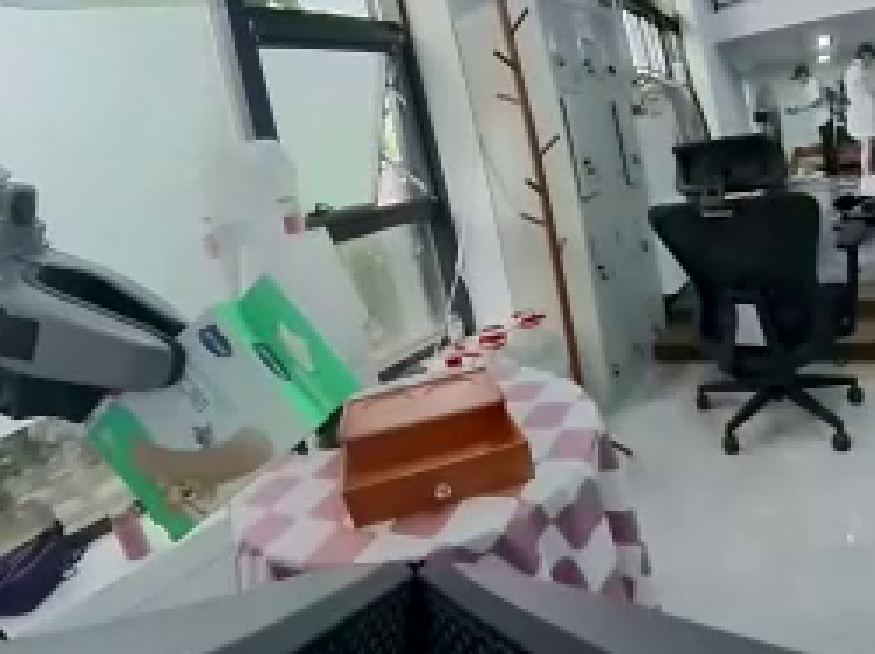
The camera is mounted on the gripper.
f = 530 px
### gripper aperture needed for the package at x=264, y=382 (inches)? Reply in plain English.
A grasp on the package at x=264, y=382 requires a jaw opening of about 2 in.

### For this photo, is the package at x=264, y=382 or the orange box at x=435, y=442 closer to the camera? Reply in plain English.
Of the package at x=264, y=382 and the orange box at x=435, y=442, the lower depth value goes to the package.

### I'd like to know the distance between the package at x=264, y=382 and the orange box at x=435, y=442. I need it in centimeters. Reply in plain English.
The package at x=264, y=382 and the orange box at x=435, y=442 are 55 cm apart.

